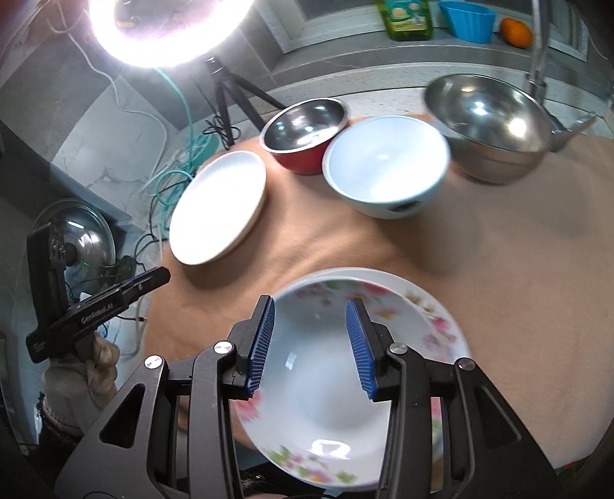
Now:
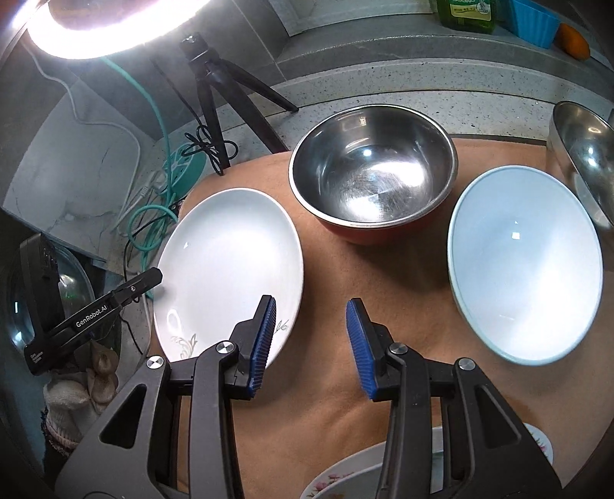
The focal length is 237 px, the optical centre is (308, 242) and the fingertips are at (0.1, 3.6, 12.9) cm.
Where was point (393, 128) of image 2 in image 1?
[324, 112]
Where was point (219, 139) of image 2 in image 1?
[228, 125]
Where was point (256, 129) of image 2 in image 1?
[255, 122]
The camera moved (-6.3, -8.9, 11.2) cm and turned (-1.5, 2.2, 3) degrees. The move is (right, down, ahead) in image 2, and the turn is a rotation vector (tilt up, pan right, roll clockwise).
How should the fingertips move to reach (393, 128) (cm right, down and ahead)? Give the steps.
Same point in image 1: (324, 112)
Lens distortion: too large to triangulate
Depth by eye ≈ 15.7 cm
Right of the camera ≈ 6.5 cm
Down from the camera ≈ -8.7 cm
From the fingertips = (right, down, depth) − fingertips = (6.5, -8.7, 15.7) − (0.1, 3.6, 12.9) = (6.4, -12.3, 2.8) cm
Between the fingers? no
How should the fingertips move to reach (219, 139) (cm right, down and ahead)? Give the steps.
Same point in image 1: (228, 125)
Lens distortion: too large to triangulate
Depth by eye ≈ 26.1 cm
Right of the camera ≈ -11.0 cm
Down from the camera ≈ -12.8 cm
From the fingertips = (right, down, depth) − fingertips = (-11.0, -12.8, 26.1) − (0.1, 3.6, 12.9) = (-11.1, -16.4, 13.2) cm
Between the fingers? no
